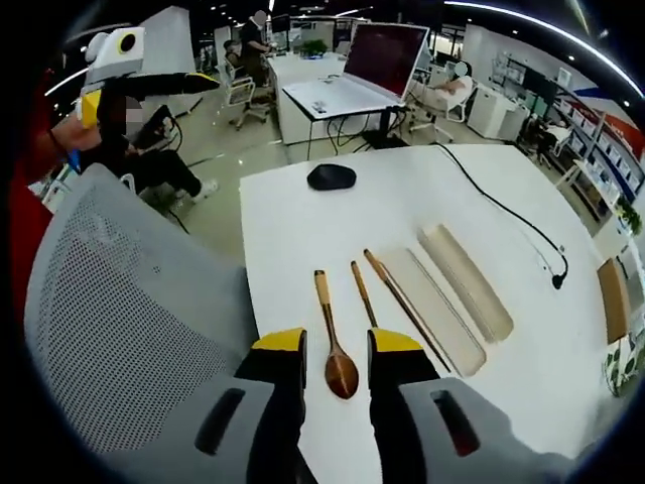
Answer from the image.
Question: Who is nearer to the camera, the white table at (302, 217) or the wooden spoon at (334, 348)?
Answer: The wooden spoon is in front.

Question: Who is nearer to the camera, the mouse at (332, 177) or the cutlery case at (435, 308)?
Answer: The cutlery case is in front.

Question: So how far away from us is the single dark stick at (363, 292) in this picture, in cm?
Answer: 29.5 cm from the camera.

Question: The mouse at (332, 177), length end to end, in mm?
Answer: I'd put the mouse at (332, 177) at 102 mm.

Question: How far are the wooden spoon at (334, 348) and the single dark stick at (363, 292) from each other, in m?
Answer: Roughly 0.090 m in a straight line.

